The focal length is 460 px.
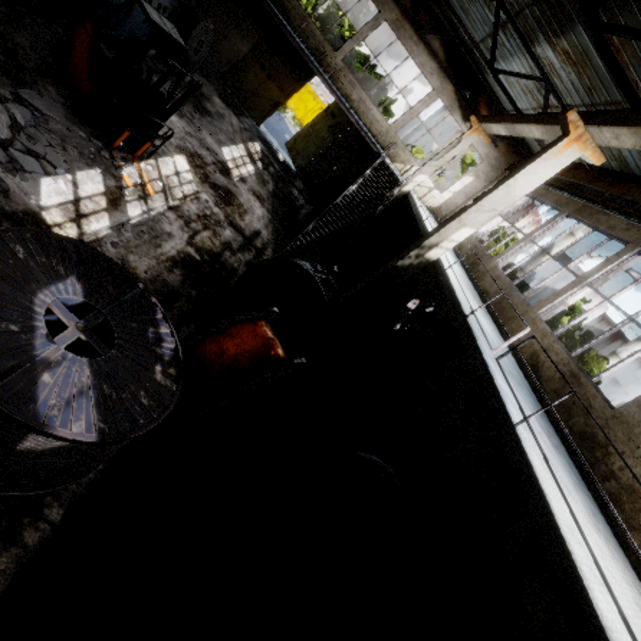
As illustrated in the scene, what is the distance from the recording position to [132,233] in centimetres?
869

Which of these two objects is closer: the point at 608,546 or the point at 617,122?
the point at 608,546

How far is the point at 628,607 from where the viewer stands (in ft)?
12.4

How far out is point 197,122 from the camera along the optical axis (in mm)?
15081

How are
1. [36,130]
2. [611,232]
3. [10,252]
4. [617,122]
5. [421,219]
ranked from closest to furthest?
[10,252], [617,122], [36,130], [611,232], [421,219]

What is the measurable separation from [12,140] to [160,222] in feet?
9.33

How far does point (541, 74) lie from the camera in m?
12.8

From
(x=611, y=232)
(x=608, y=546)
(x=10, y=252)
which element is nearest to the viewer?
(x=10, y=252)

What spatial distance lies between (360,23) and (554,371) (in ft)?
138

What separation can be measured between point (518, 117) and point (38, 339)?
13.8m

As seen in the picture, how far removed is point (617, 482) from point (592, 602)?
3.90 m

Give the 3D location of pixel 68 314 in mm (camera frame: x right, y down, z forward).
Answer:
(-2120, -84, 4103)

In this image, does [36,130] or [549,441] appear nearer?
[549,441]

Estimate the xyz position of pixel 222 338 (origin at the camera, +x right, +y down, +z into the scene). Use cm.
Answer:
(-123, 19, 605)

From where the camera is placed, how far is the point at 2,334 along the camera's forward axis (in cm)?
352

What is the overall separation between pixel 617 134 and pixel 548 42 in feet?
20.3

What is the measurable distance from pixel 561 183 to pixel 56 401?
16067 millimetres

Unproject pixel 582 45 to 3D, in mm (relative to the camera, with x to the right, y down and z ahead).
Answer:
(6247, -6558, 9865)

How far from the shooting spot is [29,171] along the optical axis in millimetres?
7424

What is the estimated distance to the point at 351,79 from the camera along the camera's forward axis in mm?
20144

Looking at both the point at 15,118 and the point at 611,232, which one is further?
the point at 611,232

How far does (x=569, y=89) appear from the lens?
1209 centimetres

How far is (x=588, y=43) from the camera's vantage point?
378 inches
